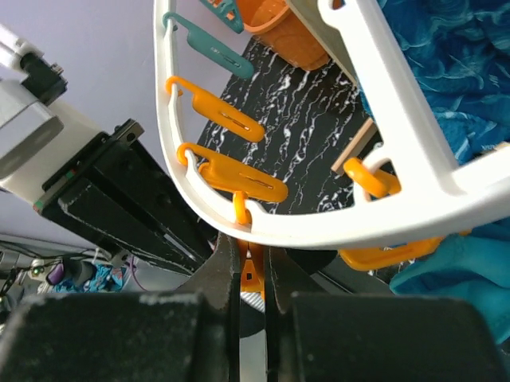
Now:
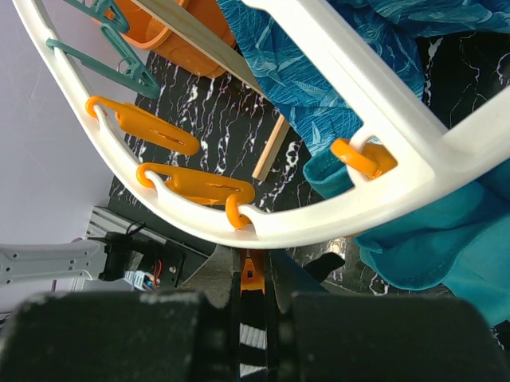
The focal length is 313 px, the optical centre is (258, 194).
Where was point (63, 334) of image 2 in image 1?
on the gripper
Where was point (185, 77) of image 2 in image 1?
[280, 67]
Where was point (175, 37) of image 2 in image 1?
[286, 24]
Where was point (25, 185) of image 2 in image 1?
hidden
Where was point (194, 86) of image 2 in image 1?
[288, 76]
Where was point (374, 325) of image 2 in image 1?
on the gripper
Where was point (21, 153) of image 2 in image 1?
[124, 111]
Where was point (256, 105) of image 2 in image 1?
[347, 102]
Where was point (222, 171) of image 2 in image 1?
[300, 160]
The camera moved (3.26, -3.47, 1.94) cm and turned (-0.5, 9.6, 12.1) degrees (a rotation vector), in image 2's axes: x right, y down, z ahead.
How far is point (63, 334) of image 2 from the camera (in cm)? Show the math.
Match in image 1: it moves with the camera, so can't triangulate
Estimated depth ≈ 3.1 cm
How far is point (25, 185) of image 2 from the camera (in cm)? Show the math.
Match in image 1: hidden, so can't triangulate
Estimated depth ≈ 72.4 cm
